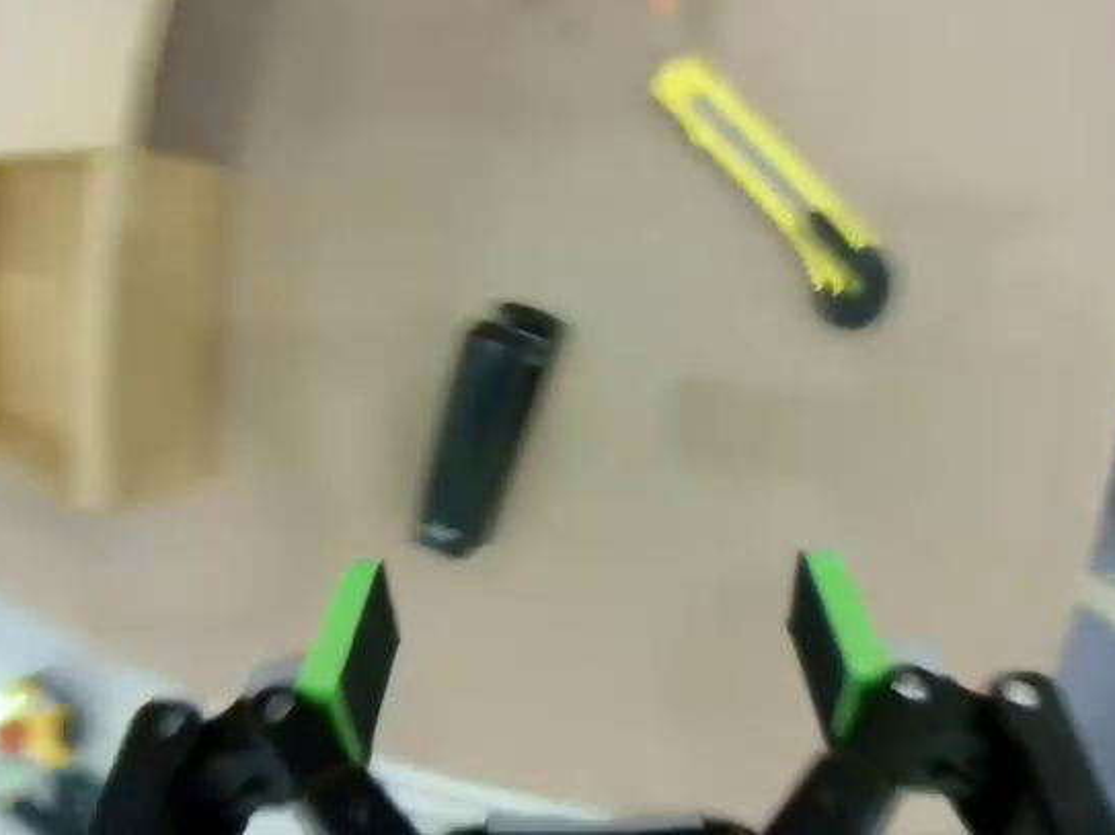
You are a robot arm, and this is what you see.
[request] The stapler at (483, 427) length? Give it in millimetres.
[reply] about 123 mm
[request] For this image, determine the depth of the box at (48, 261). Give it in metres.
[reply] about 0.414 m
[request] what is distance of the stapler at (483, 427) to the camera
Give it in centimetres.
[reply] about 31.1 cm
